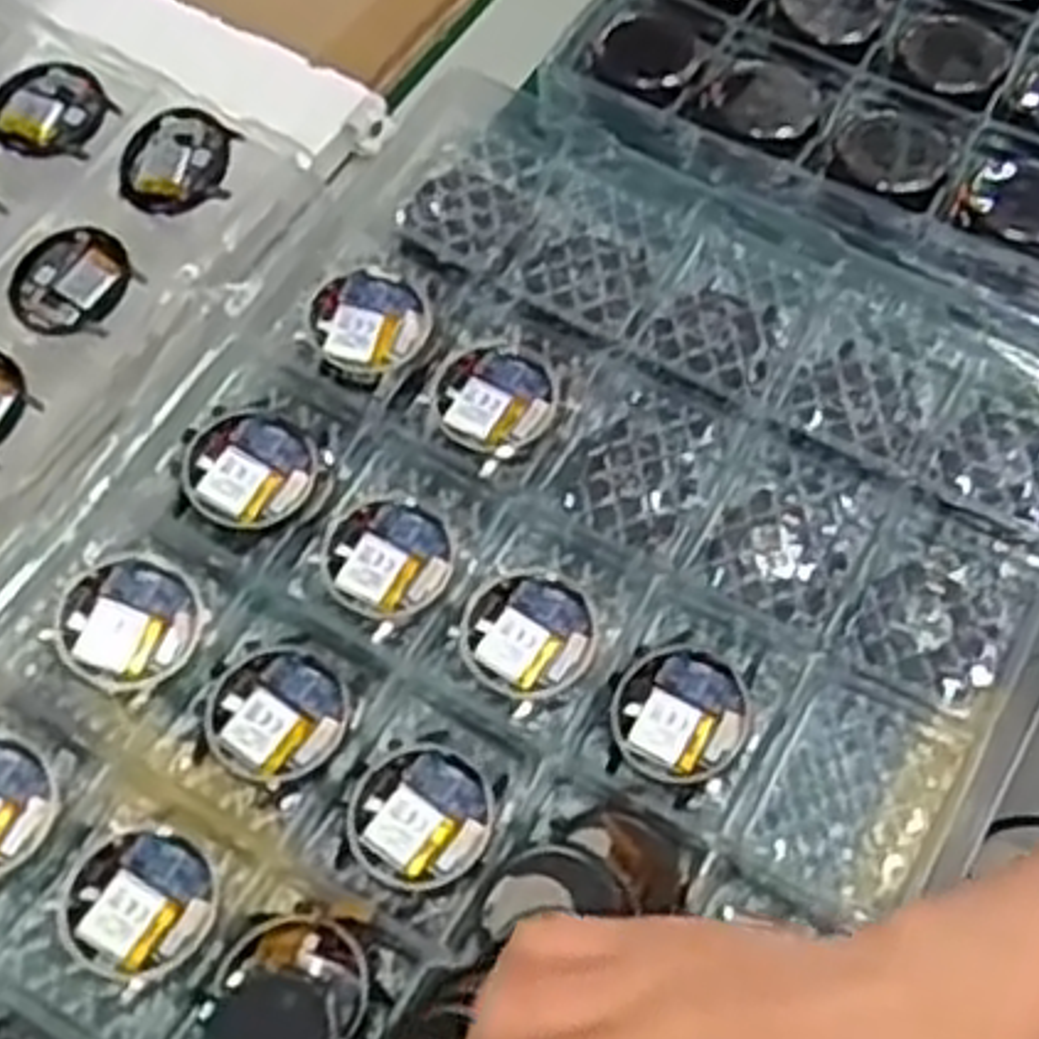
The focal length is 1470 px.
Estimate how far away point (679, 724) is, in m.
0.474
